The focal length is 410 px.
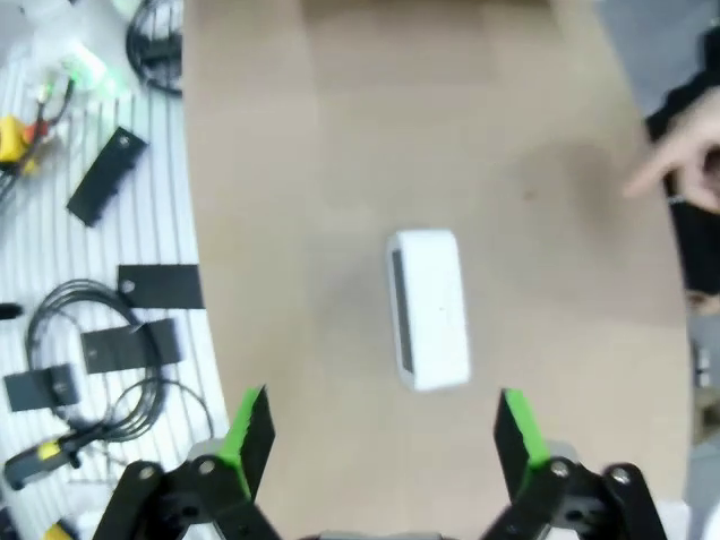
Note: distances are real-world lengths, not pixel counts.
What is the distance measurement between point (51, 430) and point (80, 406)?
80 millimetres

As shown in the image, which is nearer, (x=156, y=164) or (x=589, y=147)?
(x=589, y=147)

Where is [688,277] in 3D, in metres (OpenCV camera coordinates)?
(0.547, 0.010, 0.528)

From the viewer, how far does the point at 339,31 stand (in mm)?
424

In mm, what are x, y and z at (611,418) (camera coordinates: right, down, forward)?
(310, 181, 417)

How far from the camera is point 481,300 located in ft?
1.342

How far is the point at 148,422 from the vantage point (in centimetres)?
48.7

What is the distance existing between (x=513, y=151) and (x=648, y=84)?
1813 millimetres

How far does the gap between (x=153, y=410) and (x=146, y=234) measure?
0.242 metres

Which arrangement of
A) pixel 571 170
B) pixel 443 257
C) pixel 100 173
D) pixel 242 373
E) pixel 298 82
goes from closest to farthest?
pixel 443 257 → pixel 242 373 → pixel 298 82 → pixel 571 170 → pixel 100 173

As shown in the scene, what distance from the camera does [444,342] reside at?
1.077 feet

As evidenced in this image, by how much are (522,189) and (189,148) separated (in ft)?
1.184

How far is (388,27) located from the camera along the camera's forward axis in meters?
0.432

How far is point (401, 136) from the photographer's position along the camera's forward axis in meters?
0.417

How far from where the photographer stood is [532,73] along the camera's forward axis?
0.448 m

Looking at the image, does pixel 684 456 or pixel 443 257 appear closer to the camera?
pixel 443 257

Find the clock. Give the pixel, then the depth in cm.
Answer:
[430, 308], 32.9 cm

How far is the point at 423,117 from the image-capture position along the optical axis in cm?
42.3
